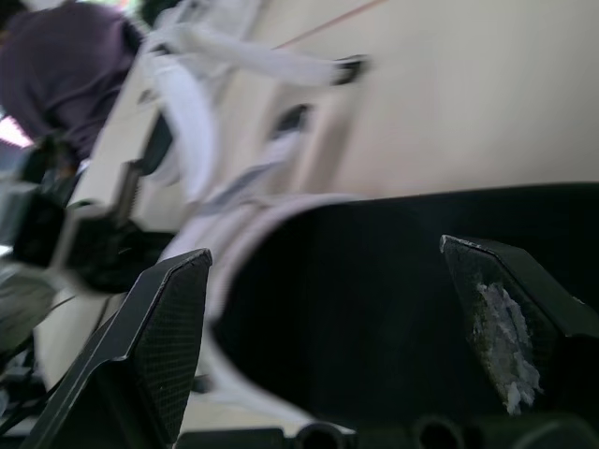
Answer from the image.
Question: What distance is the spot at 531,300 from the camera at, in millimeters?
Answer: 65

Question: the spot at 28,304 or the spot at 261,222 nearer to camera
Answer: spot at 261,222

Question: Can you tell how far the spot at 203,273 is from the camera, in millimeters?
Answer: 102

